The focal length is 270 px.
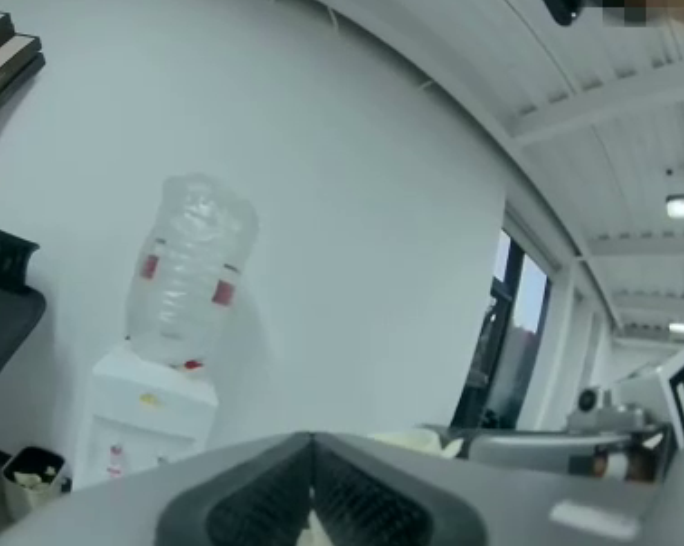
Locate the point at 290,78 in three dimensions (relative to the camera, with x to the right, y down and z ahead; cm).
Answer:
(-21.2, -92.5, 114.7)

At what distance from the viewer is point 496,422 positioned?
2598 millimetres

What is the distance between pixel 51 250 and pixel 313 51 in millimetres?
1489

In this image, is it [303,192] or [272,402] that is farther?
[303,192]

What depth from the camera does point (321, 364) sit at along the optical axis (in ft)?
3.798

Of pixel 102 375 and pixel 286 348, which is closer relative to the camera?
pixel 102 375

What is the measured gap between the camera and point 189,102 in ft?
2.995

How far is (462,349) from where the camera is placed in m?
1.697

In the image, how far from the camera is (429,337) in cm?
152.1

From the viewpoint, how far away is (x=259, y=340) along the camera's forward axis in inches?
40.19

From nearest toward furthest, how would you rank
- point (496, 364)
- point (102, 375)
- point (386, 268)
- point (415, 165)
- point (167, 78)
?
point (102, 375)
point (167, 78)
point (386, 268)
point (415, 165)
point (496, 364)

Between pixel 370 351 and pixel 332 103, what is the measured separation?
1.226m

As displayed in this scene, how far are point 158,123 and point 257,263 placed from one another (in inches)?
27.02

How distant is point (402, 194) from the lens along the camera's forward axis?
1.448 m

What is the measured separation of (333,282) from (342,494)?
1128 mm

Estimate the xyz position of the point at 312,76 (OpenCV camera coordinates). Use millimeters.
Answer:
(-116, -970, 1206)

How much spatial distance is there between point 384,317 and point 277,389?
0.623 meters

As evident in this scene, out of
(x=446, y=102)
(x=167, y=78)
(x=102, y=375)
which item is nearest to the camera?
(x=102, y=375)

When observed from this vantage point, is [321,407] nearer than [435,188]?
Yes

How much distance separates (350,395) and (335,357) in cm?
21.7

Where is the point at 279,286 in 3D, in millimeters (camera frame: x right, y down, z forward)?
(-250, 53, 1077)

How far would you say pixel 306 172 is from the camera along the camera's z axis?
3.820 feet

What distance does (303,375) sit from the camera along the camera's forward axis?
1111 millimetres
